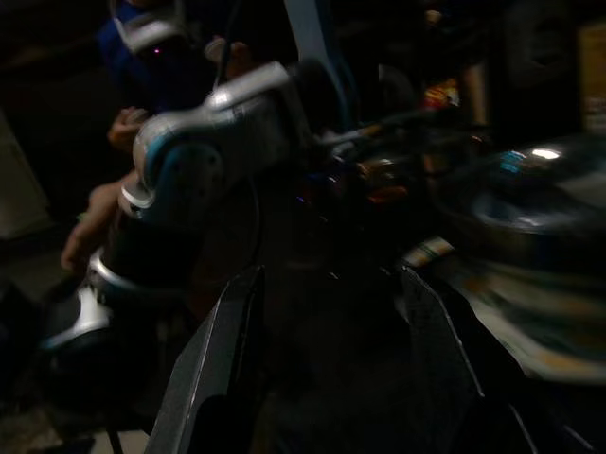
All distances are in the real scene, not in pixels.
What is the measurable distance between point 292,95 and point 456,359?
0.652 feet

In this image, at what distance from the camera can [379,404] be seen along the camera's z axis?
18.3 cm

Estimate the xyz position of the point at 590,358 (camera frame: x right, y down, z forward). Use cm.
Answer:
(12.2, 5.9, 16.0)

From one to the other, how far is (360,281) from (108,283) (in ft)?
0.586

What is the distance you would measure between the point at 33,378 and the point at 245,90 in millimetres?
204

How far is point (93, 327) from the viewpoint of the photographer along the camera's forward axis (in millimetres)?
222

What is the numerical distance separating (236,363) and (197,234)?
177 millimetres

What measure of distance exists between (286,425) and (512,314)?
0.127 metres

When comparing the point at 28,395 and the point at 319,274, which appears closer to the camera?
the point at 28,395

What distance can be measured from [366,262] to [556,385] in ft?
0.592

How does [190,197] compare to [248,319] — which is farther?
[190,197]

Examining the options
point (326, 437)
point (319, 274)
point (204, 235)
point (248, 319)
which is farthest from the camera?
point (319, 274)

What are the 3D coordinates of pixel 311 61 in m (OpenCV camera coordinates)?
(0.008, -0.101, 0.250)

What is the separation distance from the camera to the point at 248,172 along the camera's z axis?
24.4 centimetres

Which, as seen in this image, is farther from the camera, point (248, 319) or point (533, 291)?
point (533, 291)

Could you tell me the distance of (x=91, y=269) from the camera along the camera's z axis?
0.787 ft

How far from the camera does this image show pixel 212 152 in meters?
0.224

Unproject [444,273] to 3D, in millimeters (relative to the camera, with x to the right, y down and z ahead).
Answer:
(94, 36, 248)

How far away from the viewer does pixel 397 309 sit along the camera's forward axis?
0.252 m

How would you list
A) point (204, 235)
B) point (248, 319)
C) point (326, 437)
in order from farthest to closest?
point (204, 235) > point (326, 437) > point (248, 319)

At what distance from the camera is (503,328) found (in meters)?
0.191

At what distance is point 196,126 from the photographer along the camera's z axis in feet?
0.719

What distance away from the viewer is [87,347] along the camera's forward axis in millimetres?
217
